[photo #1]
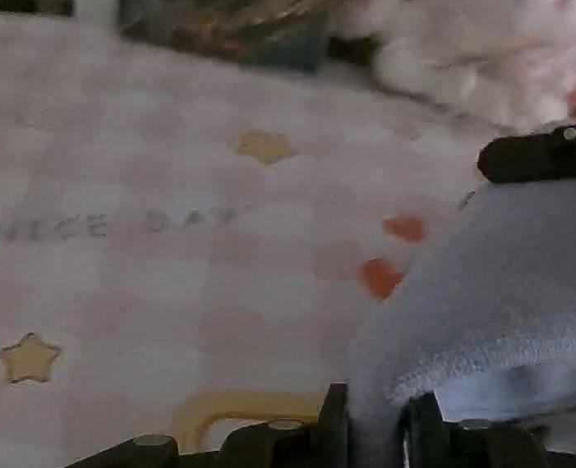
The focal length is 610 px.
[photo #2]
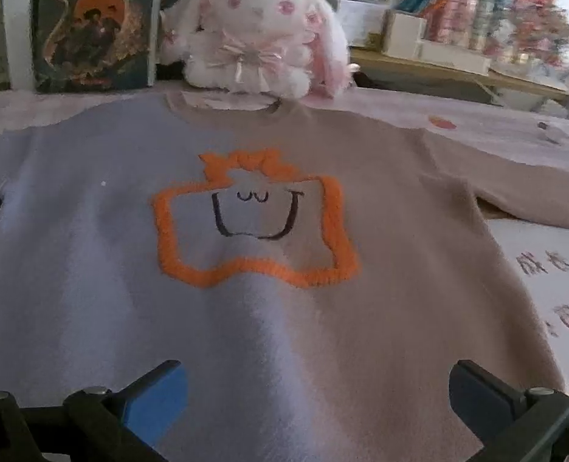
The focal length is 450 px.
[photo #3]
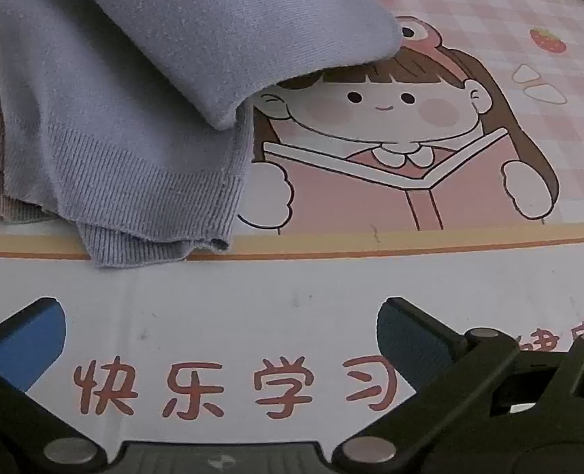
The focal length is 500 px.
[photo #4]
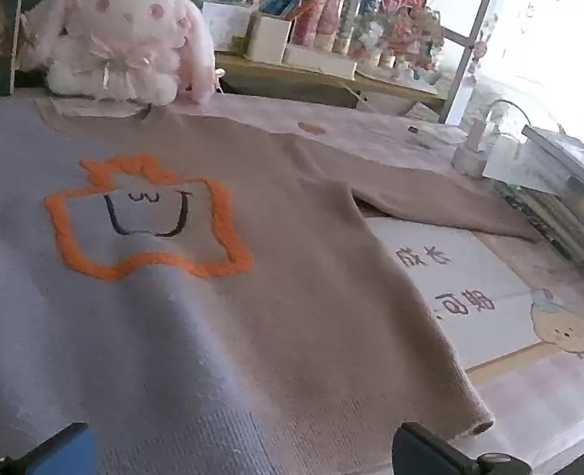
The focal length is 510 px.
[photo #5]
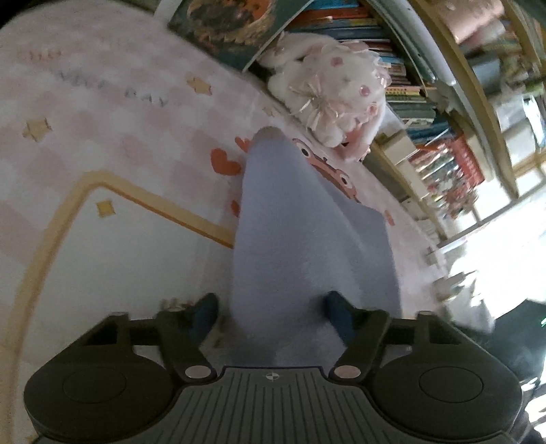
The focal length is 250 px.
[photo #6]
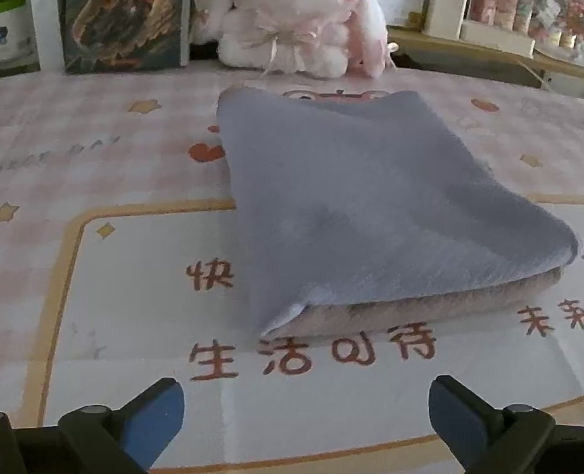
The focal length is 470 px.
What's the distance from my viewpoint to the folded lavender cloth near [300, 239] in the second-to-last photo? Looks like 161 mm.
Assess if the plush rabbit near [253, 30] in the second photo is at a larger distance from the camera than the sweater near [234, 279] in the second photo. yes
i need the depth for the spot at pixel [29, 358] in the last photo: Depth: 220 mm.
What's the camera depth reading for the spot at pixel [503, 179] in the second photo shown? The camera is 435 mm from the spot at pixel [503, 179] in the second photo shown.
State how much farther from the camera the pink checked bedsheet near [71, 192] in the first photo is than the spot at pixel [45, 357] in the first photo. It's 78 mm farther away.
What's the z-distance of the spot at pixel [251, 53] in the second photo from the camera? Its depth is about 505 mm.
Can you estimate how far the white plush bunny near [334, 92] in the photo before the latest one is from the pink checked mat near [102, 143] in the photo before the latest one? 316 mm or so.
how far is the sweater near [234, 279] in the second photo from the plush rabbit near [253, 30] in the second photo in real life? About 345 mm.
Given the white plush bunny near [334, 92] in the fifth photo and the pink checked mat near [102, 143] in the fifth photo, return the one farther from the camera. That would be the white plush bunny.
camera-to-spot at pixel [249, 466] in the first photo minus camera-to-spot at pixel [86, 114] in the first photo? I'd say -282 mm.
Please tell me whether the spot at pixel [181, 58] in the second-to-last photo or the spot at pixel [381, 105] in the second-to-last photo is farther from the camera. The spot at pixel [381, 105] in the second-to-last photo.
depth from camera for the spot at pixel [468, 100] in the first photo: 428 mm or so.
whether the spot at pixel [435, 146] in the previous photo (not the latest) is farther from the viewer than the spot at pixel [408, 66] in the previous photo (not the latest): yes
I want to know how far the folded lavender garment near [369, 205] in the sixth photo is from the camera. Approximately 251 mm.
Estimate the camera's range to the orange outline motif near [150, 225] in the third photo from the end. It's roughly 351 mm from the lens.
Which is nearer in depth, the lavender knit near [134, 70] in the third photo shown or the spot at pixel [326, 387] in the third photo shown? The spot at pixel [326, 387] in the third photo shown is closest.
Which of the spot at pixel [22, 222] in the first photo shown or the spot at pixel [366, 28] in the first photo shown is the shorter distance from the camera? That would be the spot at pixel [22, 222] in the first photo shown.
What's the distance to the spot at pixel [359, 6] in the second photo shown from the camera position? Roughly 614 mm from the viewpoint.
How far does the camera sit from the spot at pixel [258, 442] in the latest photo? 198 mm or so.
